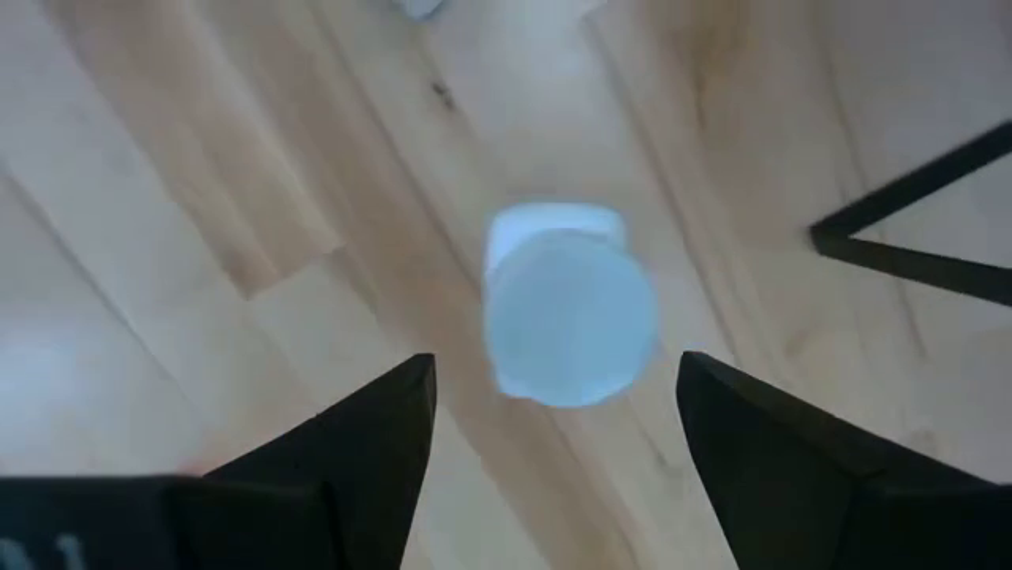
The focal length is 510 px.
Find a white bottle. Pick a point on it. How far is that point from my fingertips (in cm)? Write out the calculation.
Where the fingertips would meet: pixel (563, 377), depth ≈ 10.9 cm
White bottle: pixel (571, 306), depth ≈ 11.2 cm
Ahead = object depth − fingertip depth = 11.2 − 10.9 = 0.3 cm
Right of the fingertips ≈ 0.2 cm
Down from the fingertips ≈ -1.5 cm
Straight-line distance = √(ahead² + right² + down²) = √(0.3² + 0.2² + (-1.5)²) = 1.5 cm
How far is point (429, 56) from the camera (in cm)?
17.5
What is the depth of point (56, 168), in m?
0.177
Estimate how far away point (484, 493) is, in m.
0.221
